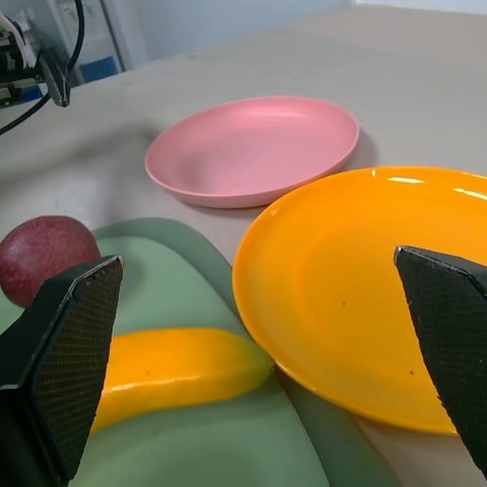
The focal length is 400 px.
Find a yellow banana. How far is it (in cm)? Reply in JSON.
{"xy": [168, 367], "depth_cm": 17.9}
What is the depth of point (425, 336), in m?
0.088
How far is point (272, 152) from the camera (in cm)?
37.9
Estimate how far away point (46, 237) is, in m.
0.242
